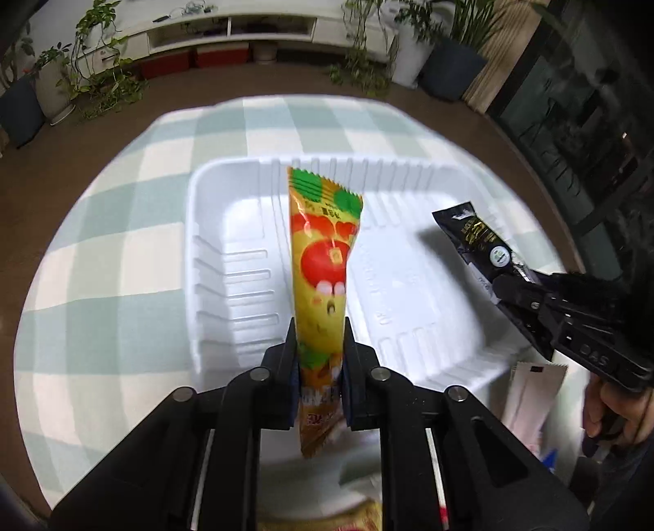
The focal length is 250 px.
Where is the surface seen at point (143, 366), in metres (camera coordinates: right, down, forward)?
(-0.109, 0.065, 0.121)

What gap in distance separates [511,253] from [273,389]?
0.186m

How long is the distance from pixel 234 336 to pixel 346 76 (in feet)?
5.682

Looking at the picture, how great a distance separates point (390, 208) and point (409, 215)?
0.020 metres

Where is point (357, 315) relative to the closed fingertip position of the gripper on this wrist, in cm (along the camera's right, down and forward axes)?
(2.6, 0.1, 3.8)

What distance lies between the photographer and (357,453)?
0.409ft

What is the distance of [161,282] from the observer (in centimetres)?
14.8

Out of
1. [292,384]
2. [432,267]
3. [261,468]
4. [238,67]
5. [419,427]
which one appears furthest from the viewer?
[238,67]

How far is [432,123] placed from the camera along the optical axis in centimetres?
133.7

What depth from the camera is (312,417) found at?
0.084m

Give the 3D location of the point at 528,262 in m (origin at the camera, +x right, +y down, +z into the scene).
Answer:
(0.260, 0.000, 0.236)

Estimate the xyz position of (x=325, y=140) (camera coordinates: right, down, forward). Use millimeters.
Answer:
(7, -128, 246)

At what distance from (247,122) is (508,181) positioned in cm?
178.5

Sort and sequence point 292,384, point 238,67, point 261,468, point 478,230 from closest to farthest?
1. point 292,384
2. point 261,468
3. point 478,230
4. point 238,67

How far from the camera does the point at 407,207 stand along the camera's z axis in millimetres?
222

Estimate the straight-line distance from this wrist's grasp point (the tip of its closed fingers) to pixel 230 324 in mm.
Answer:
57

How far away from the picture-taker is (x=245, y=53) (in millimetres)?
1159

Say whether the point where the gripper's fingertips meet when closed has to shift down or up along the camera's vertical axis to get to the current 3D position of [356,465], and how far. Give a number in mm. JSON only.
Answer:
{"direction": "down", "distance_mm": 93}

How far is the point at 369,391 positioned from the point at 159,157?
10.08 inches

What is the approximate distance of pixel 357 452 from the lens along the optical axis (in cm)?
12.5

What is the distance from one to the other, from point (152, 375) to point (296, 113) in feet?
0.971

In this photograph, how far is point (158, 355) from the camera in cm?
12.7

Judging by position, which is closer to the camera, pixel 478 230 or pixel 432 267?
pixel 478 230

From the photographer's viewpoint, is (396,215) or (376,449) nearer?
(376,449)

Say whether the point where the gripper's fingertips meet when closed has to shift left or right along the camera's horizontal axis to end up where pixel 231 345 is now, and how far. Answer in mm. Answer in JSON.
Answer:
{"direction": "left", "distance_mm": 52}

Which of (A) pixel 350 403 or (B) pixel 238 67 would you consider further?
(B) pixel 238 67

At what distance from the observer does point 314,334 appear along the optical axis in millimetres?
79
